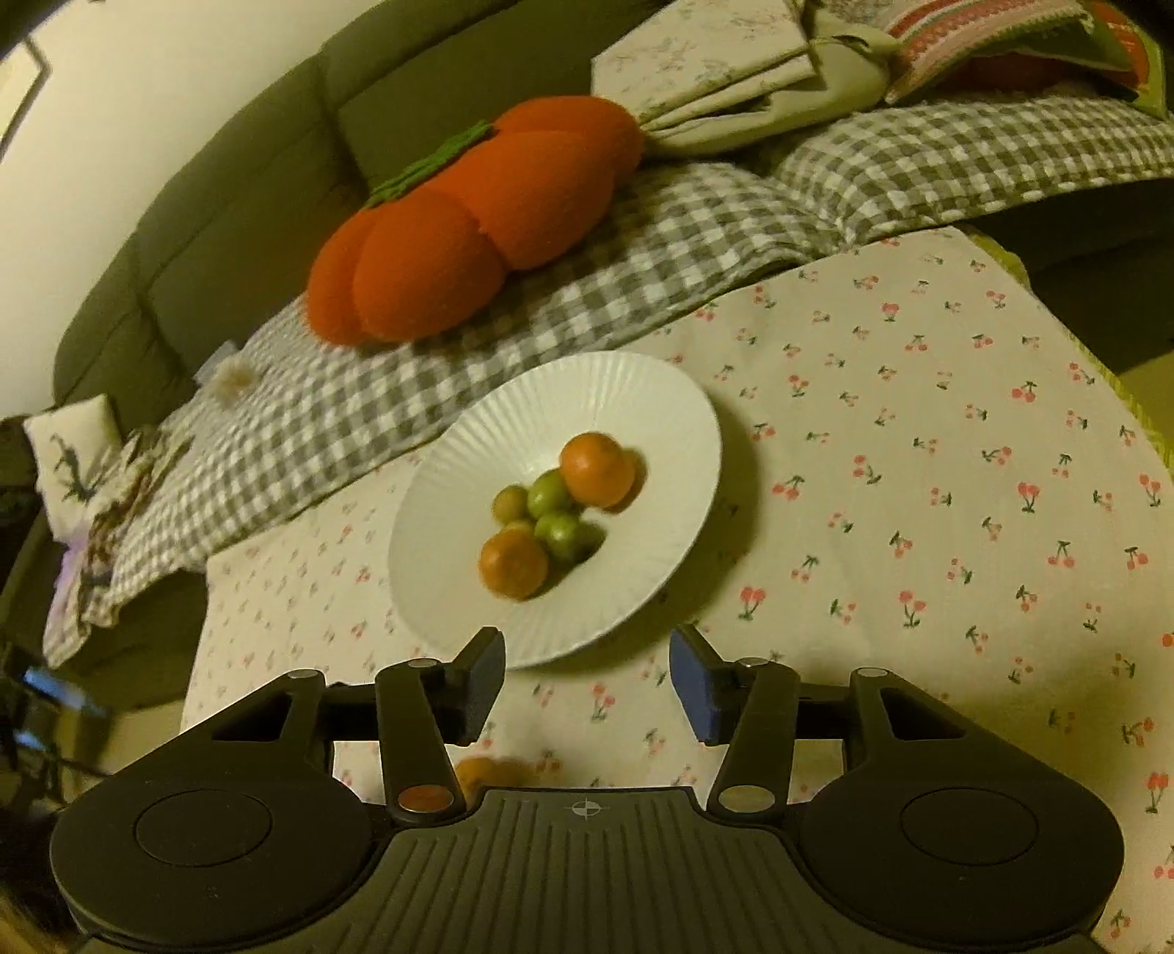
Input: I need to know whether the orange located at <596, 472> is narrow enough for fingers that open to 7 cm. Is it? Yes or no?
Output: yes
Input: With respect to the orange located at <596, 472>, what is the relative position of the plate located at <646, 402> along the camera's left/right, up/down and forward/back axes?
Output: right by 3.0 cm, up by 4.4 cm and forward by 3.0 cm
